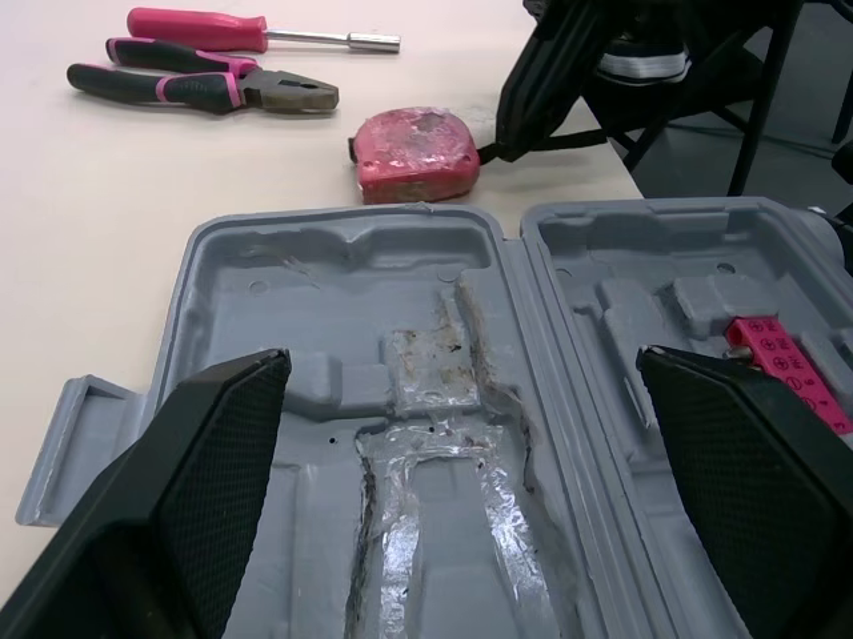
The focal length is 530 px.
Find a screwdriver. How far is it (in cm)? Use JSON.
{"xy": [203, 29], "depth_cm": 33.2}
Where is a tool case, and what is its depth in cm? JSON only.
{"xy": [472, 485], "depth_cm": 15.1}
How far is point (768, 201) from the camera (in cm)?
21.3
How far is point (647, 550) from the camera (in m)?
0.130
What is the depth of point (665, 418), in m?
0.092
